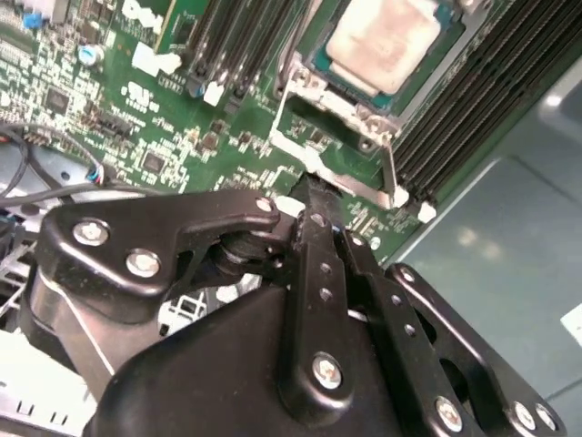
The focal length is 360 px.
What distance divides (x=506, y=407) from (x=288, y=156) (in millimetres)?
159

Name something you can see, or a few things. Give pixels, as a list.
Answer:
- open cpu cover (293,147)

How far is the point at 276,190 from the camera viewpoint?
0.22 metres

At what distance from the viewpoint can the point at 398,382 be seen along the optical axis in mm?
72

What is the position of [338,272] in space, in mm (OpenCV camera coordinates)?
(13, 15, 94)

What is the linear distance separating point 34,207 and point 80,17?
0.14 m

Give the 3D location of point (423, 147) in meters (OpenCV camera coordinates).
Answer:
(0.075, -0.039, 0.201)

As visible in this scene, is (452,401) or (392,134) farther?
(392,134)

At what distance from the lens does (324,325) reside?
73 millimetres

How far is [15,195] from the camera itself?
0.22 metres

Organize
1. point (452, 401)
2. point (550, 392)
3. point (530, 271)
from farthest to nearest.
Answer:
point (530, 271), point (550, 392), point (452, 401)

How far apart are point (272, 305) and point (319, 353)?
0.02 meters

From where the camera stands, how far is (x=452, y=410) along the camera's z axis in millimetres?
67

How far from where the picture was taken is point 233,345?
2.61 inches

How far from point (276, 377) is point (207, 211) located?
0.156 feet

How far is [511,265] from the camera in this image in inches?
6.40

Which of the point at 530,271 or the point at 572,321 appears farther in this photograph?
the point at 530,271

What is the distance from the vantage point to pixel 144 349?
0.06 metres
